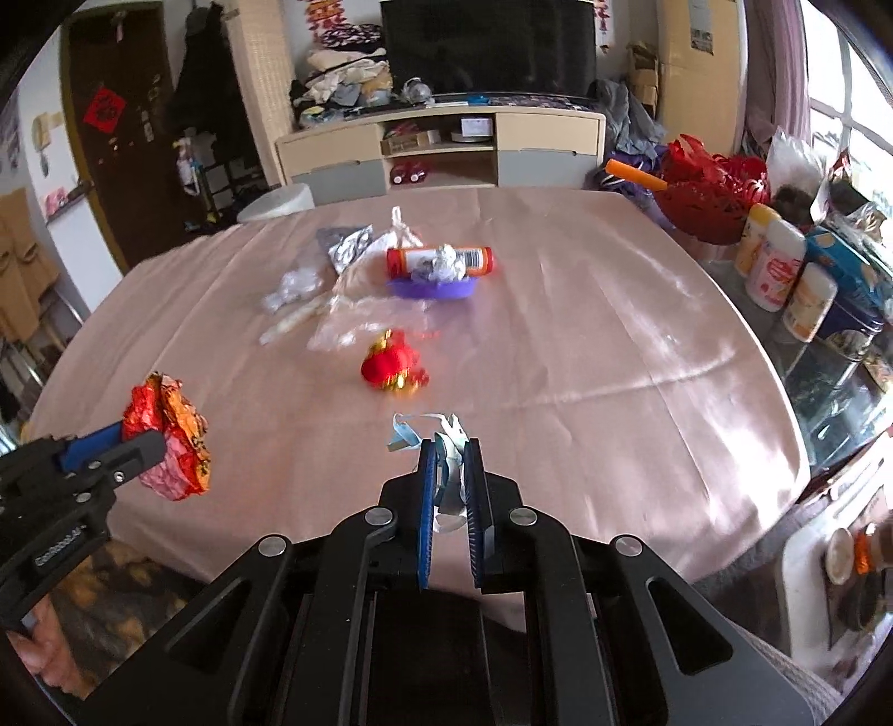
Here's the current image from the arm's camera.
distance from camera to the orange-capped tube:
304 mm
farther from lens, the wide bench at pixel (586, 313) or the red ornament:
the wide bench
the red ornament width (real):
39 mm
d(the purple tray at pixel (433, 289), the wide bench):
131 mm
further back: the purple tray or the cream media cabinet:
the cream media cabinet
